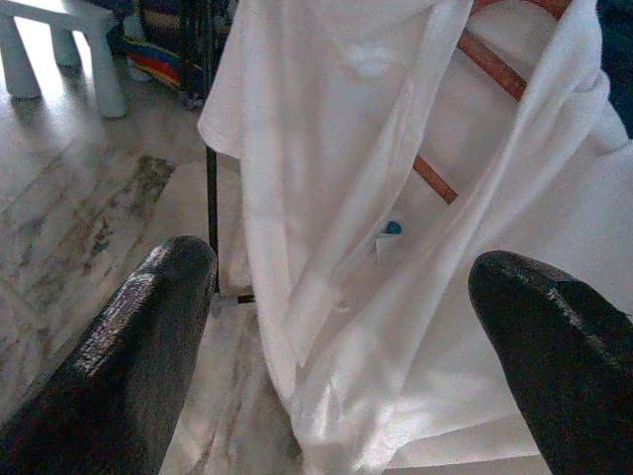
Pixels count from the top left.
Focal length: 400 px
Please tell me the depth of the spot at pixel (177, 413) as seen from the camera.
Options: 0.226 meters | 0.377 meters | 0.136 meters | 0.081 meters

0.081 meters

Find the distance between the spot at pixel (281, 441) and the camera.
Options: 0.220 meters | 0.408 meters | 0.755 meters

0.755 meters

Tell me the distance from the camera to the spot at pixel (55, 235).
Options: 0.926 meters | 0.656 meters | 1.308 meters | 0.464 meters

0.926 meters

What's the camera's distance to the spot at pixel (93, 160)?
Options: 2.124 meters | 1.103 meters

1.103 meters

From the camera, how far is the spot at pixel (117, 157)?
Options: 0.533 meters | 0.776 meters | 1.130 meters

1.130 meters

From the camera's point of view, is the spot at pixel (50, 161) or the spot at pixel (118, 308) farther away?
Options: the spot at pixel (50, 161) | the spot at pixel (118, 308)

the spot at pixel (50, 161)

